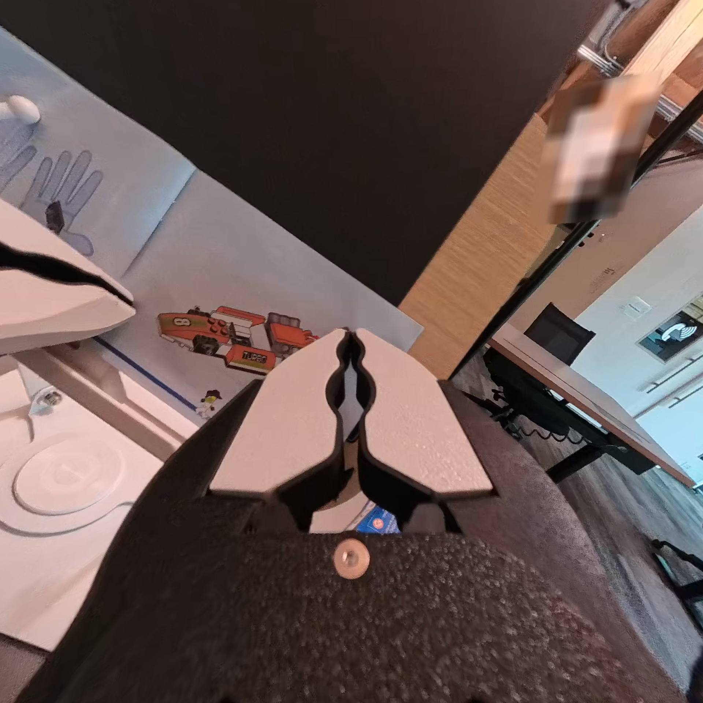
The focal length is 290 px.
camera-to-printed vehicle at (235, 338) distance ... 5.6 in.
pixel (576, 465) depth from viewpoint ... 70.9 in.
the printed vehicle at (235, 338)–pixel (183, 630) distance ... 4.5 in.
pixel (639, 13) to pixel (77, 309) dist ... 163.5 in.
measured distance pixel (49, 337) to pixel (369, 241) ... 5.2 in.
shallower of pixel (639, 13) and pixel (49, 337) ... Pixel (49, 337).
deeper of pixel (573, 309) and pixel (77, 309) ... Pixel (573, 309).
